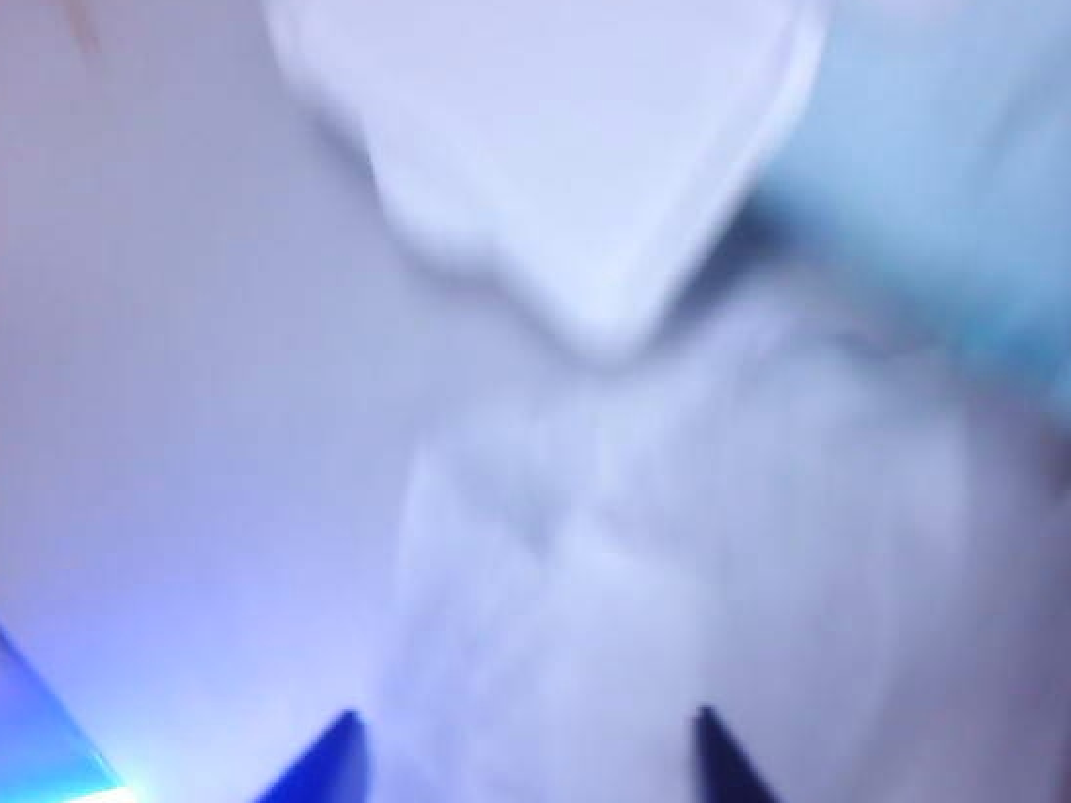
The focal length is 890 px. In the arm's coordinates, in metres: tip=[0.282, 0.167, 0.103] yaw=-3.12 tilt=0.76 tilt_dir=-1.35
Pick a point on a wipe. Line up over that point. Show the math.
Wipe: at (622, 557)
Spot straight below the gripper: (647, 646)
Error right in the picture ≈ -0.006 m
Error up in the picture ≈ 0.016 m
Picture right, in the arm's axes = (cos(yaw), sin(yaw)) = (cos(-3.12), sin(-3.12)) = (-1.000, -0.022)
Picture up, in the arm's axes = (-sin(yaw), cos(yaw)) = (0.022, -1.000)
Move = error right · picture right + error up · picture up = -0.006 · (-1.000, -0.022) + 0.016 · (0.022, -1.000) = (0.006, -0.016) m
Goal = tip + move = (0.282, 0.167) + (0.006, -0.016) = (0.288, 0.151) m
Length of the move = √(0.006² + (-0.016)²) = 0.017 m
Lined up to begin with (within 0.02 m)? 0.017 < 0.02, so yes
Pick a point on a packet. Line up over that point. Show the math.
Packet: at (995, 204)
Spot straight below the gripper: (647, 646)
Error right in the picture ≈ 0.057 m
Error up in the picture ≈ 0.068 m
Picture right, in the arm's axes = (cos(yaw), sin(yaw)) = (cos(-3.12), sin(-3.12)) = (-1.000, -0.022)
Picture up, in the arm's axes = (-sin(yaw), cos(yaw)) = (0.022, -1.000)
Move = error right · picture right + error up · picture up = 0.057 · (-1.000, -0.022) + 0.068 · (0.022, -1.000) = (-0.056, -0.069) m
Goal = tip + move = (0.282, 0.167) + (-0.056, -0.069) = (0.226, 0.098) m
Length of the move = √((-0.056)² + (-0.069)²) = 0.089 m
Lined up to begin with (within 0.02 m)? 0.089 ≥ 0.02, so no
